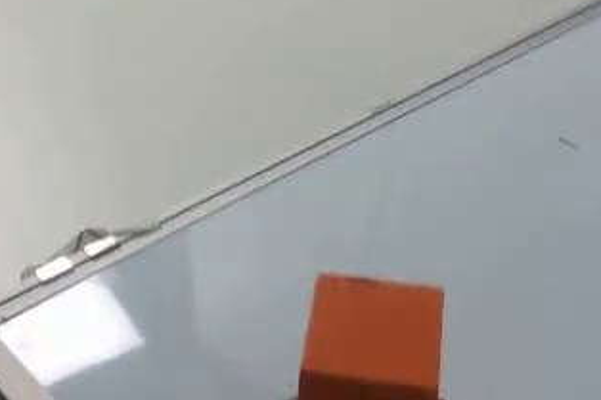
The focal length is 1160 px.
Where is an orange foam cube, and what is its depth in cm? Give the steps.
Pixel: (370, 368)
Endpoints: (302, 365), (437, 382)
Apparent span = sqrt((437 - 302)^2 + (382 - 365)^2) = 136 px
True span: about 4.7 cm
Depth = focal length * true span / apparent span = 1160 * 4.7 / 136 = 40.1 cm
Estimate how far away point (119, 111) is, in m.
0.720
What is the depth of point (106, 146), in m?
0.693
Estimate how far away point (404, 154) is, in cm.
68.0
